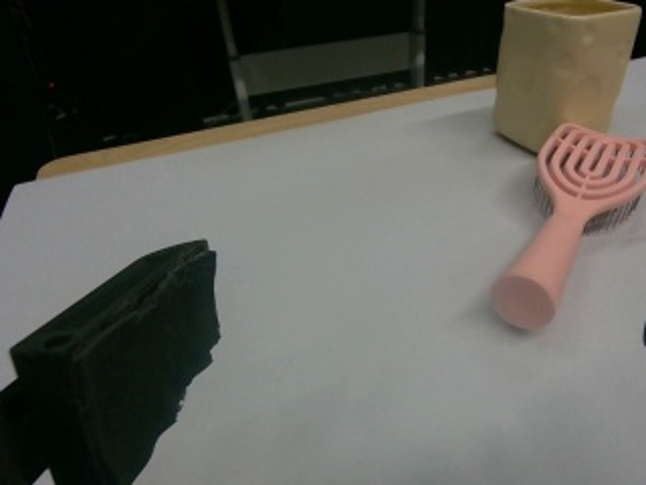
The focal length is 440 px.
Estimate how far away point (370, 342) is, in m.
0.219
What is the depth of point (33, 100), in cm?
119.5
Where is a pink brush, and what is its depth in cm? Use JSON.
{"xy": [596, 166], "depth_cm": 29.6}
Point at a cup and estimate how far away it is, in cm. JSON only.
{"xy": [566, 41], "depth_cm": 31.5}
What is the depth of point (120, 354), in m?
0.061
